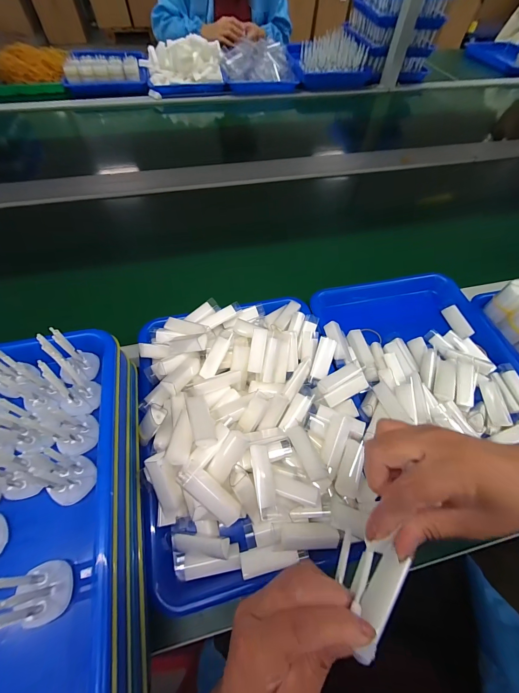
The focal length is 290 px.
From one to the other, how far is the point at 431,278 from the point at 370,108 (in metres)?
0.946

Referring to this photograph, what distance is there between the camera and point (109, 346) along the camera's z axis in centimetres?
30.9

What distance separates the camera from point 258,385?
14.49 inches

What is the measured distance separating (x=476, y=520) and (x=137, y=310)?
185.4 cm

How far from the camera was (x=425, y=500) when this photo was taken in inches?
6.68

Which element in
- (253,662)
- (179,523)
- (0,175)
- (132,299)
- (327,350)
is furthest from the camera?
(132,299)

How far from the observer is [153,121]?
106.9 cm

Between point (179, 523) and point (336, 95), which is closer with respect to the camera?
point (179, 523)

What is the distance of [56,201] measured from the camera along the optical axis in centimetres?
113.3

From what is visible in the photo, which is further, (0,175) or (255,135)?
(255,135)

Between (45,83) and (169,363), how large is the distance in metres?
1.163

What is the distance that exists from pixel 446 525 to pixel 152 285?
193.1 centimetres

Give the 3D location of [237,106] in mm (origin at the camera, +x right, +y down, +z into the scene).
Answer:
(-73, -808, 988)

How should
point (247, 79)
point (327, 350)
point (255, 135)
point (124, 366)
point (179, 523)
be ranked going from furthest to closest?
point (255, 135) > point (247, 79) > point (327, 350) > point (124, 366) > point (179, 523)

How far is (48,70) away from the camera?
0.925 m

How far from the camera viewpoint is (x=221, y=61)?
0.967 meters

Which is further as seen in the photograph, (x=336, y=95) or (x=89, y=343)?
(x=336, y=95)

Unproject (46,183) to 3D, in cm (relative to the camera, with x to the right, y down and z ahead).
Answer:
(-75.4, -57.8, 103.6)

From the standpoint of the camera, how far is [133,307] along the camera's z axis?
5.688 ft

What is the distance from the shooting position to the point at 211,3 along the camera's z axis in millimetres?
1099

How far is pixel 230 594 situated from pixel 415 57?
1525mm

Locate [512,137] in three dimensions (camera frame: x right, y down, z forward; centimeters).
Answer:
(143.5, -118.2, 166.0)

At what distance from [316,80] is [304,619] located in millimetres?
1310
